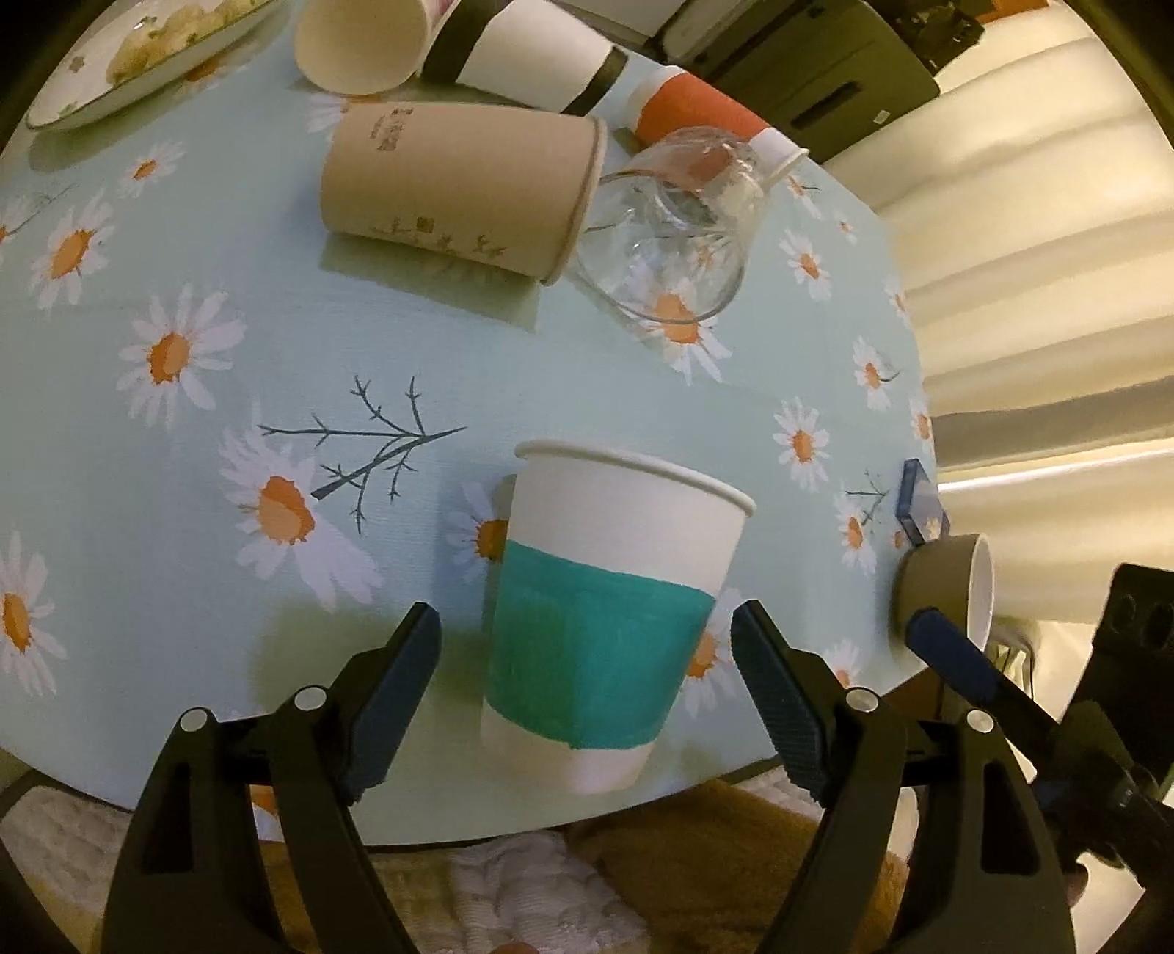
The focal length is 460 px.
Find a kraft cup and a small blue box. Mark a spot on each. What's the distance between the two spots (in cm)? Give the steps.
Kraft cup: at (621, 544), depth ≈ 10.2 cm
Small blue box: at (923, 518), depth ≈ 29.7 cm
Difference across the image ≈ 26.6 cm
Depth difference = 29.7 - 10.2 = 19.5 cm
Distance = √(difference across the image² + depth difference²) = √(26.6² + 19.5²) = 33.0 cm
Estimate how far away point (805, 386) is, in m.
0.250
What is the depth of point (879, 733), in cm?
6.2
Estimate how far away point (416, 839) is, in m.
0.124
